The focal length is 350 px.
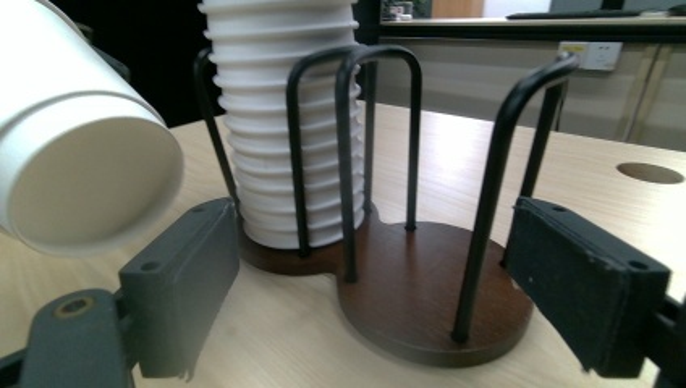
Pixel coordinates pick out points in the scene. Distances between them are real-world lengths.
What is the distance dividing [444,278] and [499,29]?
3.394ft

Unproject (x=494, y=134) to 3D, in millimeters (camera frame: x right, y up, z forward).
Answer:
(47, 18, 109)

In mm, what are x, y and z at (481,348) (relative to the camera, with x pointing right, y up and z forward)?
(62, -69, 155)

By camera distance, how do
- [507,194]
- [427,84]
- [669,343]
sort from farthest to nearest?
1. [427,84]
2. [507,194]
3. [669,343]

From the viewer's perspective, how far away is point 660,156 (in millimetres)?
369

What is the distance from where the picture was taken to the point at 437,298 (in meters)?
0.183

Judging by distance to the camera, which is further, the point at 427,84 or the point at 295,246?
the point at 427,84

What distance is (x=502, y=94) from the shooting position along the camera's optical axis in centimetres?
141.3

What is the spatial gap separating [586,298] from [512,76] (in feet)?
4.967

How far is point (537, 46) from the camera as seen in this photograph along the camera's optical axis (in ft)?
4.203

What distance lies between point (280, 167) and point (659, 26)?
1.257 m

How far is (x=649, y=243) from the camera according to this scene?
9.34 inches

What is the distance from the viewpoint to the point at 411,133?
213mm

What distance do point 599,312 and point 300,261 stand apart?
0.168 metres

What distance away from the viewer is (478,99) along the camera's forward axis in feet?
4.849

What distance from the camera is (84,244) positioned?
0.132m

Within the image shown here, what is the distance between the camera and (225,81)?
18.8cm

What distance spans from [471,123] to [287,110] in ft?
1.265

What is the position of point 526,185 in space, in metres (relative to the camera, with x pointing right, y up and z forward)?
(0.092, 0.004, 0.175)

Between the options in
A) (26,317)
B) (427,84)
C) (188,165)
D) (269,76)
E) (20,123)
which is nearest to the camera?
(20,123)

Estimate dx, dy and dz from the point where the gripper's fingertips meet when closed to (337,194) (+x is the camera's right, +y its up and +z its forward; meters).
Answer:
(-0.012, 0.006, 0.104)

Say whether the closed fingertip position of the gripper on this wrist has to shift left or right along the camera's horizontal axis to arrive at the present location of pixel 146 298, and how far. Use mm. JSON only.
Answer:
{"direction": "left", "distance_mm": 43}

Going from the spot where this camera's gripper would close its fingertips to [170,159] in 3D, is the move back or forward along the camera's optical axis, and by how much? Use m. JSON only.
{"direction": "forward", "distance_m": 0.029}

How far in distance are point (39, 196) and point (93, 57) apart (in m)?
0.058

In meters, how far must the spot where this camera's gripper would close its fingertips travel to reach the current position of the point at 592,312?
0.062

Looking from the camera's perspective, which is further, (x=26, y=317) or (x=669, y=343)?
(x=26, y=317)

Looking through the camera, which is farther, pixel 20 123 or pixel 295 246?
pixel 295 246
